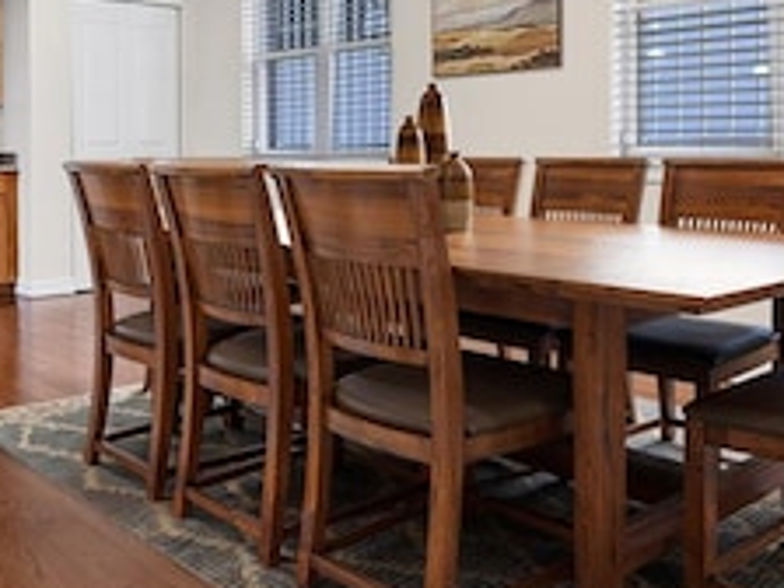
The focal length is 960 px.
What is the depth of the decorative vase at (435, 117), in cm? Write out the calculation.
Edges: (426, 85), (436, 164)
Physical size ≈ 21.2 cm
Size in the image = sqrt((436 - 426)^2 + (164 - 85)^2) = 80 px
Depth = focal length * physical size / size in the image = 960 * 21.2 / 80 = 254.4 cm
